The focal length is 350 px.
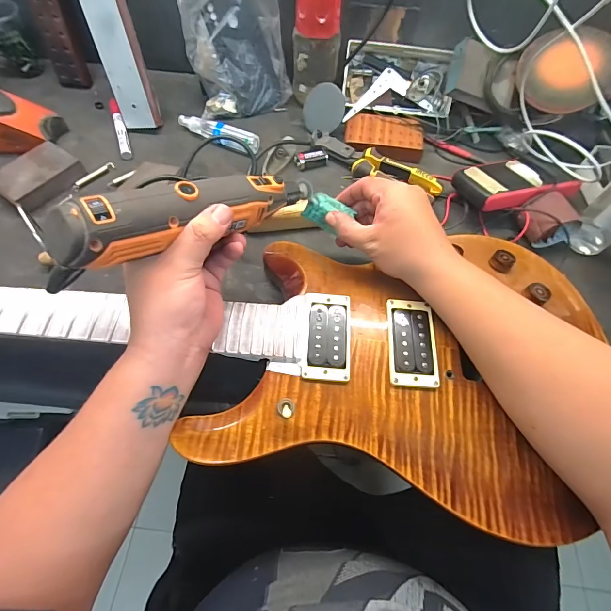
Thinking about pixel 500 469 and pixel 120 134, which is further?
pixel 120 134

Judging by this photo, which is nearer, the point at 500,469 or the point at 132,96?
the point at 500,469

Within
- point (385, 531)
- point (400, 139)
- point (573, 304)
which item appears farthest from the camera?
point (400, 139)

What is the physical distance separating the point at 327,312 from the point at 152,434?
193 mm

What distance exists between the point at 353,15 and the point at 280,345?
1.712 feet

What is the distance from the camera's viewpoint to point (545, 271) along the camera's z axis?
0.419 meters

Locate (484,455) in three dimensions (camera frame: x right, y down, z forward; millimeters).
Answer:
(161, 135, 317)

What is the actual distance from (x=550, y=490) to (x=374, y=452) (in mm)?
156

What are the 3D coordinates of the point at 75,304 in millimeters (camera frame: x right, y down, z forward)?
(-234, -1, 358)

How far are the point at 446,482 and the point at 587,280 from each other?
371 mm

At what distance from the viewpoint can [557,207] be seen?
18.53 inches

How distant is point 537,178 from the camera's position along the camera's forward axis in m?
0.490

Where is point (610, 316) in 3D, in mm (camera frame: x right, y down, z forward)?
(407, 15, 469)

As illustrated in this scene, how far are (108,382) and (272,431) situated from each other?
143 mm

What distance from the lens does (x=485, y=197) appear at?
0.467m

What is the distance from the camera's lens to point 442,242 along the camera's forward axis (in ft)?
1.114

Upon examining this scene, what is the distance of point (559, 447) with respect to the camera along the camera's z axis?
0.273m

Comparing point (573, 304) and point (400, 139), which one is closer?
point (573, 304)

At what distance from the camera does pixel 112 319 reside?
1.129ft

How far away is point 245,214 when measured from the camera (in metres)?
0.319

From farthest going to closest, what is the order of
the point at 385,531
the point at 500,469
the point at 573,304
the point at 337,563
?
the point at 385,531, the point at 573,304, the point at 337,563, the point at 500,469

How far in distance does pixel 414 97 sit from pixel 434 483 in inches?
21.82

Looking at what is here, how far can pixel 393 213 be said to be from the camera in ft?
1.125
